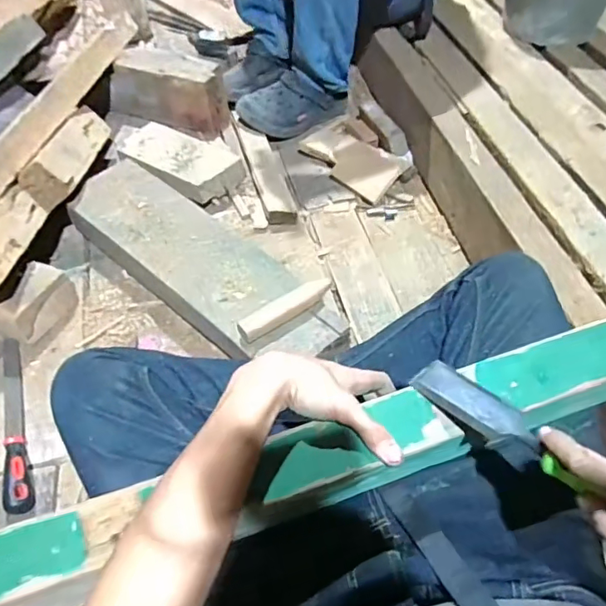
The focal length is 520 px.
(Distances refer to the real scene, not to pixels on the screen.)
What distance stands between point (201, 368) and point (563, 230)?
0.556m

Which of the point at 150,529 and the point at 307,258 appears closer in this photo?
the point at 150,529

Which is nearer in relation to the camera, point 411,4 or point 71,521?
point 71,521

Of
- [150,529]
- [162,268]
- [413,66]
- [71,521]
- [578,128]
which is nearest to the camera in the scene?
[150,529]

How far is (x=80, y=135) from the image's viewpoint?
42.59 inches

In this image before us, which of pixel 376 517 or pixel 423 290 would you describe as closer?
pixel 376 517

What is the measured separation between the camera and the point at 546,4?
1.159 m

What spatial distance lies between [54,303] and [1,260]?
0.100 metres

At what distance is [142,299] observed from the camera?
92.7 centimetres

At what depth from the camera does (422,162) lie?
1068mm

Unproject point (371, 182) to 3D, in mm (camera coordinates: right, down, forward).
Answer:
(140, -232, 1042)

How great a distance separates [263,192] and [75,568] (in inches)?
30.24

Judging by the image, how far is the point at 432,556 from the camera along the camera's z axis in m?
0.406

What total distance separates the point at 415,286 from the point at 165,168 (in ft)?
1.774

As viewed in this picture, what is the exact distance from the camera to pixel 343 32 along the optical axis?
1.134 metres

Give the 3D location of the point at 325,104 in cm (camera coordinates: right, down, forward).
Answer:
(5.8, -44.0, 122.5)

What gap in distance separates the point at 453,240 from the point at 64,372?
671mm

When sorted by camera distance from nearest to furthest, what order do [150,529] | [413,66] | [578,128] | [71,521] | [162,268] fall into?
[150,529]
[71,521]
[162,268]
[578,128]
[413,66]

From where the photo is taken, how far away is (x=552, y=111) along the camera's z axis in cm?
98.9

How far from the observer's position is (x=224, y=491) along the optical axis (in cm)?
36.1

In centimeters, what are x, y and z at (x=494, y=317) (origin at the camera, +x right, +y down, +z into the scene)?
(21.8, 1.6, 57.3)

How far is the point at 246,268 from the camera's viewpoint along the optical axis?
2.739ft

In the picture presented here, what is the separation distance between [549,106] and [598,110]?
0.099 metres
